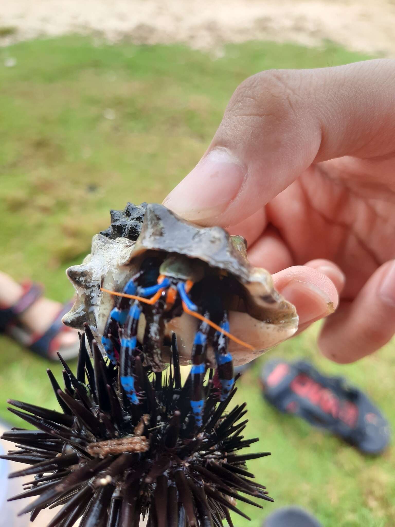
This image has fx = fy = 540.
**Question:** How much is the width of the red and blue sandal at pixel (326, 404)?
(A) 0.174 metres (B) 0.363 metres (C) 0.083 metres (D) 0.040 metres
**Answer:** (C) 0.083 metres

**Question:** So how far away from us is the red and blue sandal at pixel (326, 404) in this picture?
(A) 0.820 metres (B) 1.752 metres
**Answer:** (A) 0.820 metres

